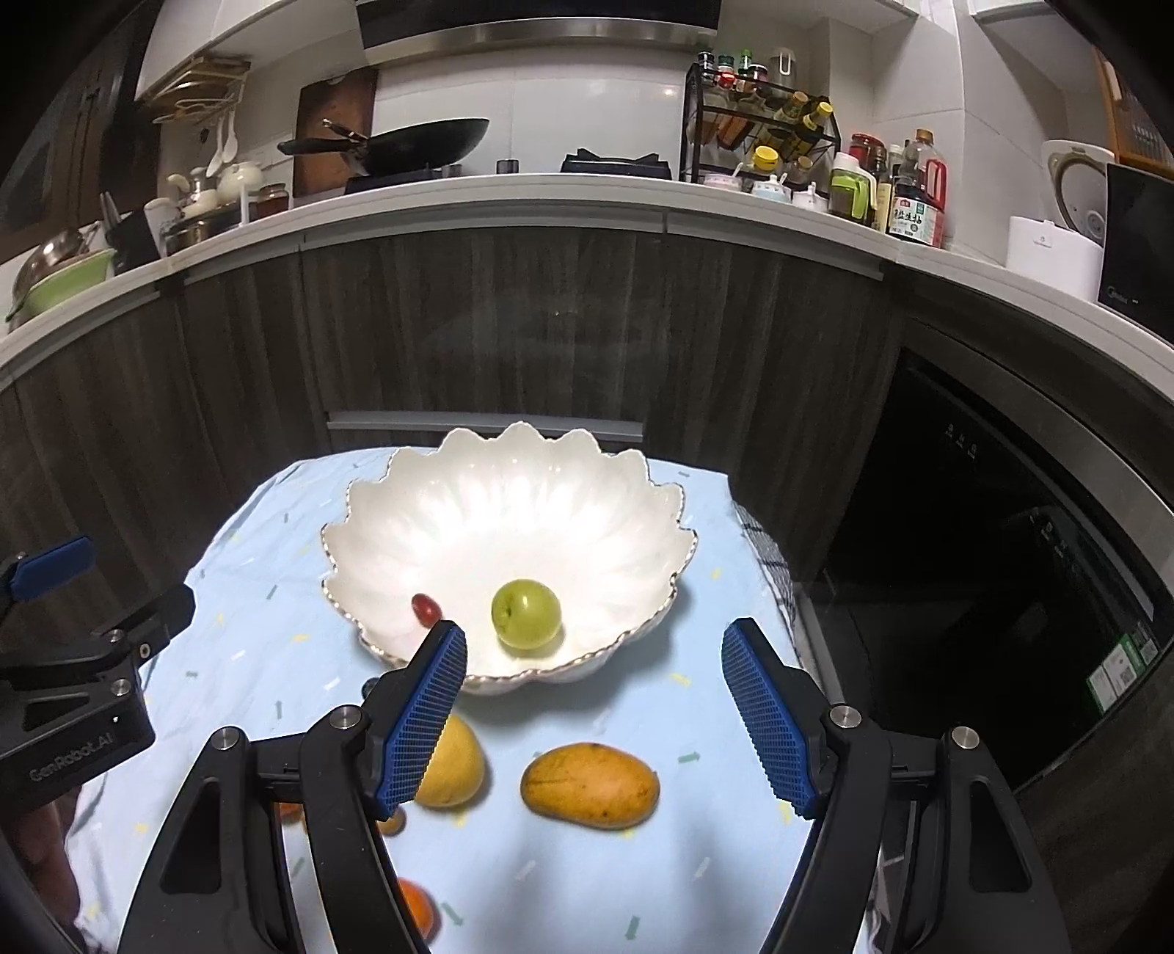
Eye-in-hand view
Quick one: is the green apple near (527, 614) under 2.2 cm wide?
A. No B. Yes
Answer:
A
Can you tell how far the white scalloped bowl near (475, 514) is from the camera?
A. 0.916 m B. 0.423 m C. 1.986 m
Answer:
B
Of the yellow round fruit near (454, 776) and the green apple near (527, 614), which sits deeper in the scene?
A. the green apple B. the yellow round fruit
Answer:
A
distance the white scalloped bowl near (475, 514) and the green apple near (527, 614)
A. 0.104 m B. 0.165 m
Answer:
B
